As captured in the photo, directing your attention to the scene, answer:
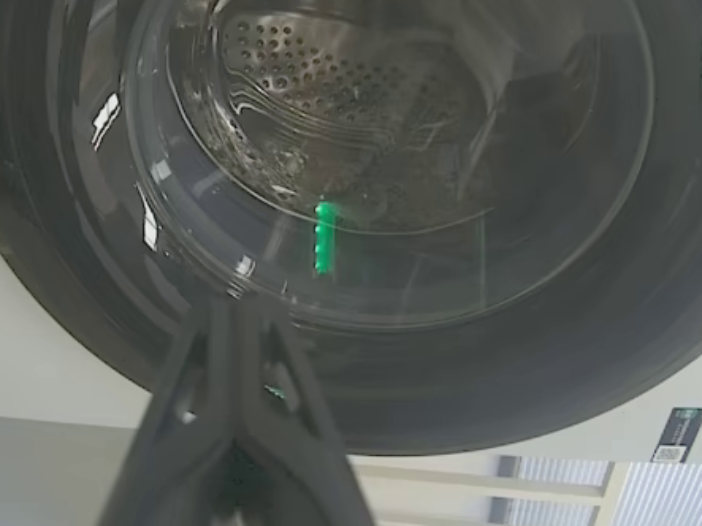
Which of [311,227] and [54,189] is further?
[311,227]

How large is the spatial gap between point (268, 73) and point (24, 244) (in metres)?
0.185

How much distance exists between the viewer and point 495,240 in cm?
50.8

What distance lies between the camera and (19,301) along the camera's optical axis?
1.797 feet

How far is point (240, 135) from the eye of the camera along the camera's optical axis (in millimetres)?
494

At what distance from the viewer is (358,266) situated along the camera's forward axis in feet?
1.753

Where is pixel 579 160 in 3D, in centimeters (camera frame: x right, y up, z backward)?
(13.0, 5.9, -46.2)

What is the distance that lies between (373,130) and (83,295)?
21.3 cm

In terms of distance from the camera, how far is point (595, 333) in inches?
19.44

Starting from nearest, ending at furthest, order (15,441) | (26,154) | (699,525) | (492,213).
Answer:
(26,154) < (492,213) < (15,441) < (699,525)

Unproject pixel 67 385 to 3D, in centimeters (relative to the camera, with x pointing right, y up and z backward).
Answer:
(-22.5, -9.9, -61.0)

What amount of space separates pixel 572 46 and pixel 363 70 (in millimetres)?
116

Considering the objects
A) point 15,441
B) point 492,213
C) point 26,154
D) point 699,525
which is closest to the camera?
point 26,154

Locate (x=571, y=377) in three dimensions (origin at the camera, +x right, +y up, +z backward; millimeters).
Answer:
(133, -70, -507)

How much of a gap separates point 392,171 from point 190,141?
0.430 feet

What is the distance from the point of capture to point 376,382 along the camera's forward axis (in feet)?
1.738

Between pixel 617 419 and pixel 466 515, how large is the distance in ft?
4.664

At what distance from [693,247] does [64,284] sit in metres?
0.370

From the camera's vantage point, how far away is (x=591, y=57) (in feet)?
1.388

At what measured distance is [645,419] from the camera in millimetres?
597

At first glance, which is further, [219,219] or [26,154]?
[219,219]

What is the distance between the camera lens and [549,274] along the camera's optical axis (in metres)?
0.494
